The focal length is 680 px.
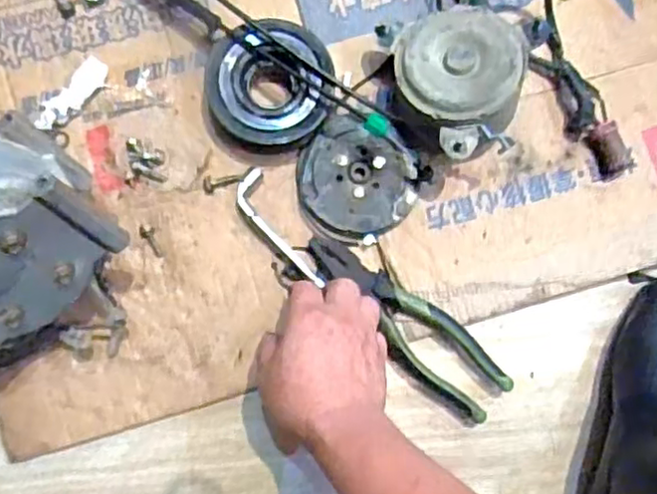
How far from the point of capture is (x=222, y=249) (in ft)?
1.867

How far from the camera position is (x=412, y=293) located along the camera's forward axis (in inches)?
22.25

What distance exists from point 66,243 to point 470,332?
1.075ft

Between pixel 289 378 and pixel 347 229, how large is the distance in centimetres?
16.5

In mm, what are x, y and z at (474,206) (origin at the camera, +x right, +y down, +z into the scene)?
(125, -34, 580)

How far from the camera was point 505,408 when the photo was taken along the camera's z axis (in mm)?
569

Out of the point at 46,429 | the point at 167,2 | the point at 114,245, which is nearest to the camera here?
the point at 114,245

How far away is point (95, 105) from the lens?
0.580m

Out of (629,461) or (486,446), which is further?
(486,446)

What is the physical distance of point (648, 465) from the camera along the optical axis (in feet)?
1.554

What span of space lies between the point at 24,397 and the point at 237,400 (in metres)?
0.169

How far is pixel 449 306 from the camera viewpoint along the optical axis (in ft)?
1.856

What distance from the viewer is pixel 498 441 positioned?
56.9cm

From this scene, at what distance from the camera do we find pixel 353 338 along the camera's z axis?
0.467m

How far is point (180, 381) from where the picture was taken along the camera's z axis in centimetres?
55.3

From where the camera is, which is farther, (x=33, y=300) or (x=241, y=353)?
(x=241, y=353)

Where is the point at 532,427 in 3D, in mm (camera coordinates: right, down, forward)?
(171, 152, 570)

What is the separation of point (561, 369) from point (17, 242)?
0.437 metres

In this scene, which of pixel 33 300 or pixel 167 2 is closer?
pixel 33 300

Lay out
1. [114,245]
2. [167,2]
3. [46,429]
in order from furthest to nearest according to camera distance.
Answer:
1. [167,2]
2. [46,429]
3. [114,245]

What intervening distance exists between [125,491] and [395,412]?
0.757 ft

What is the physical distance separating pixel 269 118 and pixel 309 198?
74 millimetres

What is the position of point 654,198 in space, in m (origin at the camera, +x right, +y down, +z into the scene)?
(0.279, -0.041, 0.581)
